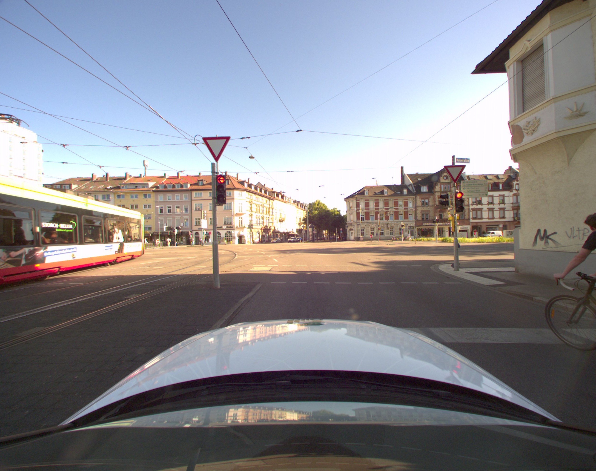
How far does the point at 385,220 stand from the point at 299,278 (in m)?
54.4

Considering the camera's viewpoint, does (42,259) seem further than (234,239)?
No

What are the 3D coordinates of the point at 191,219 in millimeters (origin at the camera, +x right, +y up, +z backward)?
(-28875, 3874, -58189)

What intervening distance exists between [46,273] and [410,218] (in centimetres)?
6356

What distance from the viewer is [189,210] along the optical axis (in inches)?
2297

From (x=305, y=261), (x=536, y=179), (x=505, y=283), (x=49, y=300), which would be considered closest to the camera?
(x=49, y=300)

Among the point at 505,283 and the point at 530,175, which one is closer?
the point at 505,283

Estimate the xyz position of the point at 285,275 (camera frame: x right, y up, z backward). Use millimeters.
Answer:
(-618, -1511, -8349)

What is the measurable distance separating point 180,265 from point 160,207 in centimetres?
4596

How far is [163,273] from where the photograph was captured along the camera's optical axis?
912 cm

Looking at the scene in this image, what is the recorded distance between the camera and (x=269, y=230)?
240 feet

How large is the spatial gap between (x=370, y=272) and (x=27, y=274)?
453 inches

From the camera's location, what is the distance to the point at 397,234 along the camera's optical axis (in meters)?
57.3

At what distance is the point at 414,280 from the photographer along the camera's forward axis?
7.36 m

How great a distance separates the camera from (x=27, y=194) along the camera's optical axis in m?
7.09

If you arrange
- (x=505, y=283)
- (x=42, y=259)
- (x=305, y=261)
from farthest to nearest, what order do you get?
1. (x=305, y=261)
2. (x=42, y=259)
3. (x=505, y=283)

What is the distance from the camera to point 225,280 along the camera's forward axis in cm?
734

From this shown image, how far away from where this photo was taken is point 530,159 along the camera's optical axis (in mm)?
6975

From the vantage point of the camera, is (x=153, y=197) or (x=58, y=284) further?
(x=153, y=197)

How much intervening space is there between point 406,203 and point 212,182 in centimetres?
5928

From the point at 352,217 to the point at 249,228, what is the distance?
2796cm

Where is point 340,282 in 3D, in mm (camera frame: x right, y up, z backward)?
(1209, -1519, -7037)

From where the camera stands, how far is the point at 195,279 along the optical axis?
749 cm
